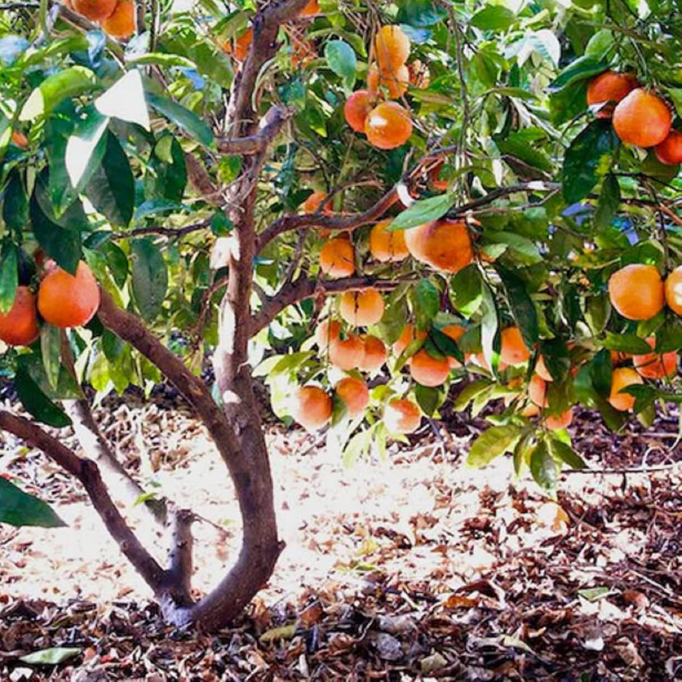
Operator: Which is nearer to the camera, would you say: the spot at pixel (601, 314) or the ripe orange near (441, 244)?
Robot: ripe orange near (441, 244)
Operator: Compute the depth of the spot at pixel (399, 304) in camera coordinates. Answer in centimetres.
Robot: 218
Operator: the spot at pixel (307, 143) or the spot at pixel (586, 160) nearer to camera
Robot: spot at pixel (586, 160)
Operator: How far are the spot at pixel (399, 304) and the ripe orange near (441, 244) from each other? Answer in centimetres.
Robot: 52
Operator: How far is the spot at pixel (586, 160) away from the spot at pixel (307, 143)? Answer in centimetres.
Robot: 61
